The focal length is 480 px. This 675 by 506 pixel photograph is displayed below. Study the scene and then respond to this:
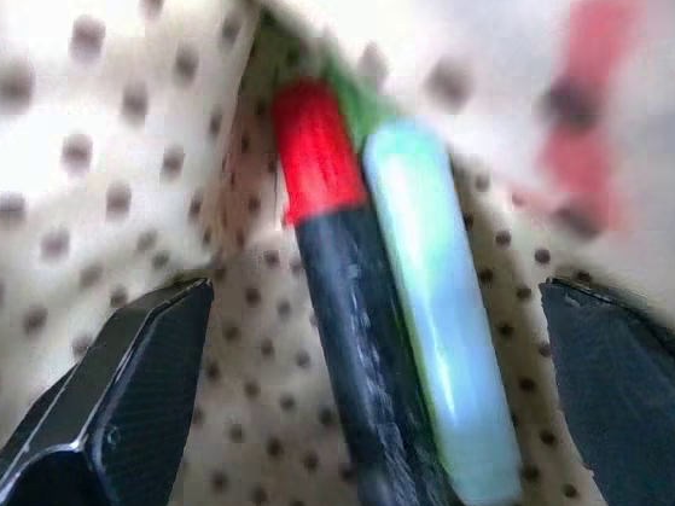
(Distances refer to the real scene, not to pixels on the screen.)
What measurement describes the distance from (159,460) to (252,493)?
4.1 centimetres

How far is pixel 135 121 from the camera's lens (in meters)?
0.079

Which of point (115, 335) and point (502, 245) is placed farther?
point (502, 245)

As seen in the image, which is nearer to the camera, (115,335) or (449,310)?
(115,335)

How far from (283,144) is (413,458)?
0.229 ft

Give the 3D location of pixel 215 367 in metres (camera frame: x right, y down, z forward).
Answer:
(-0.028, 0.026, 0.107)

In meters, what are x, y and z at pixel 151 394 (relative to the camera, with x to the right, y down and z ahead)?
(-0.027, 0.021, 0.069)

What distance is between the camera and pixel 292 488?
0.355 feet

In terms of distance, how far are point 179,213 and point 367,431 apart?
0.057 metres

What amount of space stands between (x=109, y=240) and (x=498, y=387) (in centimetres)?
8.2

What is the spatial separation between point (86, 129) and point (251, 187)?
0.122 feet

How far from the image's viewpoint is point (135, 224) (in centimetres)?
8.0

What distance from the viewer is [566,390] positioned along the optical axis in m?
0.089

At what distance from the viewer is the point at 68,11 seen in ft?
0.217

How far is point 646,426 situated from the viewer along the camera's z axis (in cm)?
6.9

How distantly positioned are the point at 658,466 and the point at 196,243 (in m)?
0.084

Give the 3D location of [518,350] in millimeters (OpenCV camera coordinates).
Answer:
(42, 23, 110)

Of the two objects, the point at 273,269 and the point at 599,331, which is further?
the point at 273,269

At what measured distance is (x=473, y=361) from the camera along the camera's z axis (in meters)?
0.100

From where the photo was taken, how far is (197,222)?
9.2 centimetres

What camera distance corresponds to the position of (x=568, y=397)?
0.293 feet
